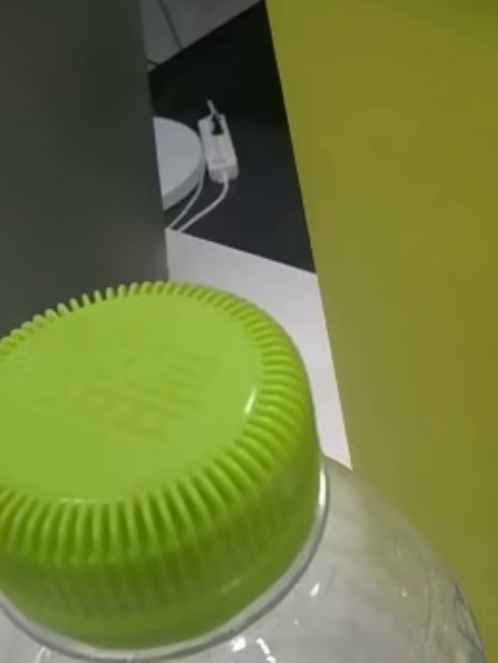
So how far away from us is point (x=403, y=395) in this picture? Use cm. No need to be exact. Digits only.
16
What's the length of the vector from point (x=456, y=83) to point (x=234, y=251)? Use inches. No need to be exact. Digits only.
13
